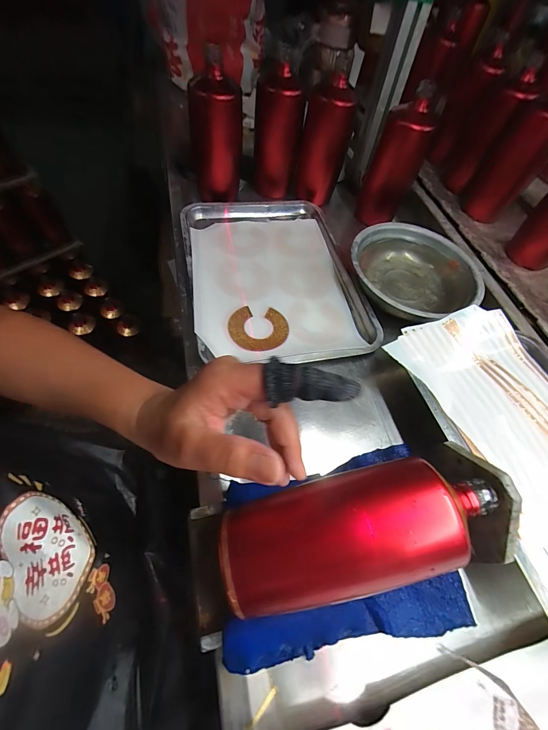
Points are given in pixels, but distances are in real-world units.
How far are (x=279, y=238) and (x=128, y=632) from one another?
55.1cm

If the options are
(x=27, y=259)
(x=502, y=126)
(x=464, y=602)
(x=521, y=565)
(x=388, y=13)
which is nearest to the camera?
(x=521, y=565)

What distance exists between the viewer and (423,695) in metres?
0.245

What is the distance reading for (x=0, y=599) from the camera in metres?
0.175

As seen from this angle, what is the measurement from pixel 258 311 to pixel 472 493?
0.336 m

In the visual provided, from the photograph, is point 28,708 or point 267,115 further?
point 267,115

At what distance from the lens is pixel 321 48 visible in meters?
0.586

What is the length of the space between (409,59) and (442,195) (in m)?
0.229

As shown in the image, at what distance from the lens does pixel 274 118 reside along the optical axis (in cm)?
54.2

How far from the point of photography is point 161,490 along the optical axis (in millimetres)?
397

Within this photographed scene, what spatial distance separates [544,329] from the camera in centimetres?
46.2

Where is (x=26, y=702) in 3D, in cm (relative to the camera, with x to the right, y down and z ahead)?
(-14.1, 19.3, 17.8)

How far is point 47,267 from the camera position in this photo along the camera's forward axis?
1.030 meters

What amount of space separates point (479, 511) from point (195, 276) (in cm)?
43.2

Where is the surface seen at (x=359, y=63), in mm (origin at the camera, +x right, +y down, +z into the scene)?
(182, -643, 663)

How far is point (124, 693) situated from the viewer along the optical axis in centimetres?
27.4

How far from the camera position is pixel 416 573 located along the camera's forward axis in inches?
8.39

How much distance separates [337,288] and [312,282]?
4.1 centimetres

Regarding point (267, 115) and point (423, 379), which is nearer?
point (423, 379)

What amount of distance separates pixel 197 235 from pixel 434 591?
56.9cm

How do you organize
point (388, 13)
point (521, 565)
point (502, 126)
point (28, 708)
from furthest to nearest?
point (502, 126) → point (388, 13) → point (521, 565) → point (28, 708)

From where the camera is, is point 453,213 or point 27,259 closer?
point 453,213

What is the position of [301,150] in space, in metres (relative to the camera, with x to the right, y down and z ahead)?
(0.052, -0.403, 0.585)
